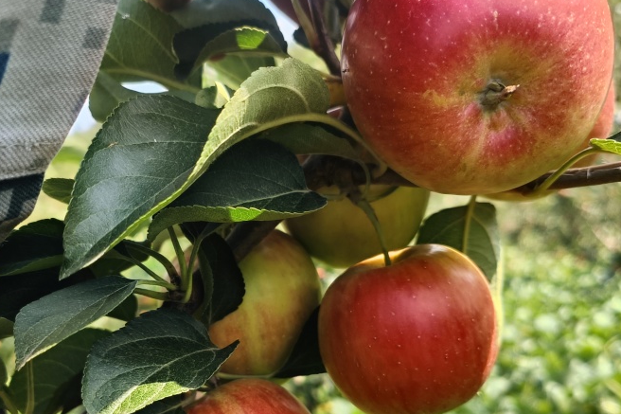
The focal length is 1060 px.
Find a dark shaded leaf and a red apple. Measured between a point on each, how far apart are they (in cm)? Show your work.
Dark shaded leaf: pixel (133, 171), depth ≈ 27.9 cm
Red apple: pixel (477, 53), depth ≈ 28.8 cm
Gap in the image plane ≈ 9.8 cm
Depth gap = 28.8 - 27.9 = 0.9 cm
Distance = √(gap in the image plane² + depth gap²) = √(9.8² + 0.9²) = 9.8 cm
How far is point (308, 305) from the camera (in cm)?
40.1
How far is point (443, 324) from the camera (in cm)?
35.5
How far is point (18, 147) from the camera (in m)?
0.253
